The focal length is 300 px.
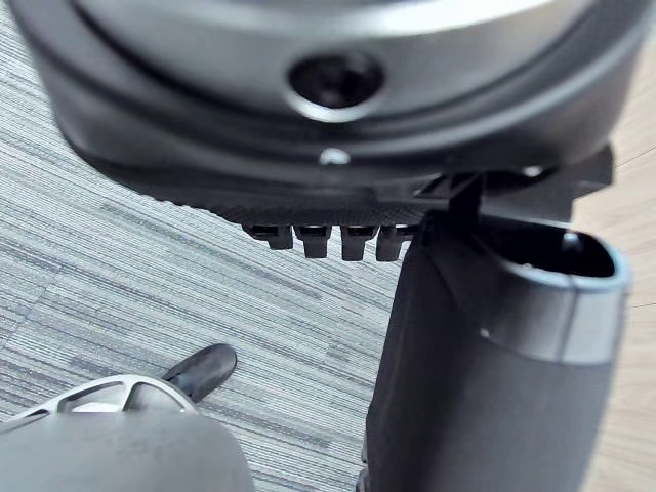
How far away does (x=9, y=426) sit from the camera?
132mm

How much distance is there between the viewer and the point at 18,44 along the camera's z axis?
1.738 ft

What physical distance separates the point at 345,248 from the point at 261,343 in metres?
0.466

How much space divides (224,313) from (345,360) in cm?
24.3

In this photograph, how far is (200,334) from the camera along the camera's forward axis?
520 mm

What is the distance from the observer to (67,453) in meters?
0.116

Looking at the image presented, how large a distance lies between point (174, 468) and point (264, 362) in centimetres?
43.4

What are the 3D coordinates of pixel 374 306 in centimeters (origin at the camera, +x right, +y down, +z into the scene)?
(7.0, 9.0, 64.7)

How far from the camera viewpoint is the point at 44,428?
135mm

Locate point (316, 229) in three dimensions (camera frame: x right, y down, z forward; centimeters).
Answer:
(-1.0, -1.4, 11.8)

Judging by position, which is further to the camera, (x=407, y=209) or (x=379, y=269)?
(x=379, y=269)

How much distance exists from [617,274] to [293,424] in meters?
0.574

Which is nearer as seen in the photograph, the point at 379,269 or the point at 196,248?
the point at 196,248

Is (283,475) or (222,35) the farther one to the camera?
(283,475)

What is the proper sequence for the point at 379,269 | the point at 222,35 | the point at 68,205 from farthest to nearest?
the point at 379,269 > the point at 68,205 > the point at 222,35

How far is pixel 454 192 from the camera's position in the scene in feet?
0.197

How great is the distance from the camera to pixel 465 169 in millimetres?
52

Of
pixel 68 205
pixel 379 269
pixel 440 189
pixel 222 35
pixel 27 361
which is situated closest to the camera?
pixel 222 35

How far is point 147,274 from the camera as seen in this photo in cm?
51.6

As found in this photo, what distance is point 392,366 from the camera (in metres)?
0.064

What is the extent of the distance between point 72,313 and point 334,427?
0.465m

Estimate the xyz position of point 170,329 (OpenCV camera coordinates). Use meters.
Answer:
(-0.282, 0.107, 0.507)

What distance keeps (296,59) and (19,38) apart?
0.859 metres
